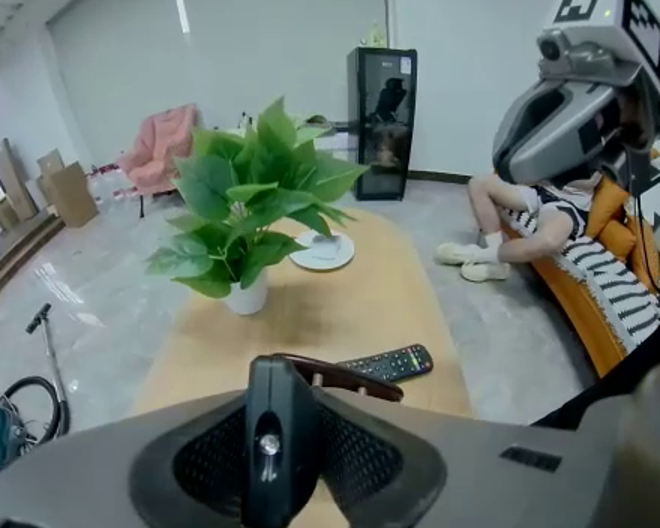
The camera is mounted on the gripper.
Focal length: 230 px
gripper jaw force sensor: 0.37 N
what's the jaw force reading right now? The jaw force sensor reads 0.37 N.
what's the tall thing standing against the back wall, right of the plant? black glass-door fridge
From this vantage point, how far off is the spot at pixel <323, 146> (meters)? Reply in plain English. I'd estimate 1.99 meters.
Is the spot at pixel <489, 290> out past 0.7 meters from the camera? yes
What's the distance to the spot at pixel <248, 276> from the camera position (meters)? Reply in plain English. Maybe 0.29 meters.
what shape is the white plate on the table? The plate is round.
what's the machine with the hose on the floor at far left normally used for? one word cleaning
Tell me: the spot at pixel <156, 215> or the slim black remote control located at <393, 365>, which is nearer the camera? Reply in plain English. That would be the slim black remote control located at <393, 365>.
